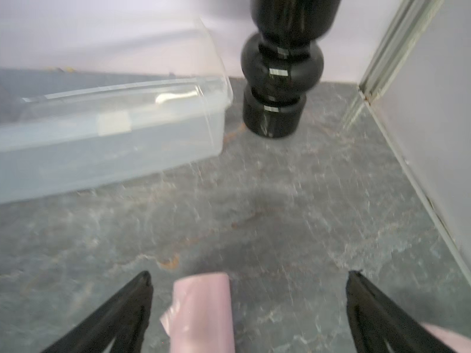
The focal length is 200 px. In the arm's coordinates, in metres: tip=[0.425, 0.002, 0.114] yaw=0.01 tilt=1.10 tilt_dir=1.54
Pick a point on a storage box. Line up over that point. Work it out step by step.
Storage box: at (66, 126)
Where the gripper would land: (238, 306)
Error right in the picture: about -0.146 m
Error up in the picture: about 0.105 m
Picture right, in the arm's axes = (cos(yaw), sin(yaw)) = (cos(0.01), sin(0.01)) = (1.000, 0.010)
Picture up, in the arm's axes = (-sin(yaw), cos(yaw)) = (-0.010, 1.000)
Move = error right * picture right + error up * picture up = -0.146 * (1.000, 0.010) + 0.105 * (-0.010, 1.000) = (-0.147, 0.104) m
Goal = tip + move = (0.425, 0.002) + (-0.147, 0.104) = (0.278, 0.106) m
Distance to move = sqrt((-0.147)^2 + 0.104^2) = 0.180 m
Lined up before moving (within 0.02 m)? 0.180 >= 0.02, so no
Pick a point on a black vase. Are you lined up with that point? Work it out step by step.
Black vase: at (282, 63)
Where the gripper would land: (238, 306)
Error right in the picture: about 0.038 m
Error up in the picture: about 0.208 m
Picture right, in the arm's axes = (cos(yaw), sin(yaw)) = (cos(0.01), sin(0.01)) = (1.000, 0.010)
Picture up, in the arm's axes = (-sin(yaw), cos(yaw)) = (-0.010, 1.000)
Move = error right * picture right + error up * picture up = 0.038 * (1.000, 0.010) + 0.208 * (-0.010, 1.000) = (0.036, 0.208) m
Goal = tip + move = (0.425, 0.002) + (0.036, 0.208) = (0.461, 0.210) m
Distance to move = sqrt(0.036^2 + 0.208^2) = 0.211 m
Lined up (within 0.02 m)? 0.211 >= 0.02, so no
